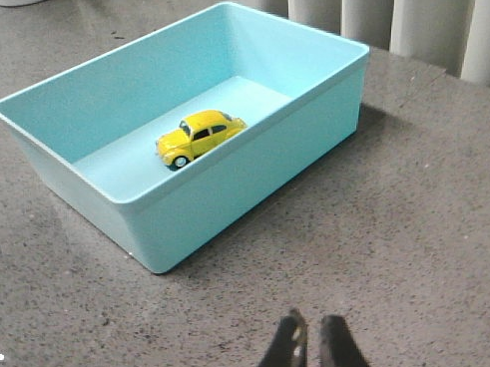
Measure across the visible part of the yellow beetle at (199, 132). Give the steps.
Real size: about 8.9 cm
Endpoints: (160, 157), (227, 115)
Size in the image = sqrt((227 - 160)^2 + (157 - 115)^2) = 79 px
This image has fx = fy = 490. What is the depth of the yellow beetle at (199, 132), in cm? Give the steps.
Distance from the camera = focal length * real size / size in the image = 490 * 8.9 / 79 = 55.2 cm
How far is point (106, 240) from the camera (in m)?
0.484
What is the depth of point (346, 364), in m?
0.086
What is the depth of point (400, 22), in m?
0.697
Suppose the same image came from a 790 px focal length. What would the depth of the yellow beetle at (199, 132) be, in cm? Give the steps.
Distance from the camera = focal length * real size / size in the image = 790 * 8.9 / 79 = 89.0 cm
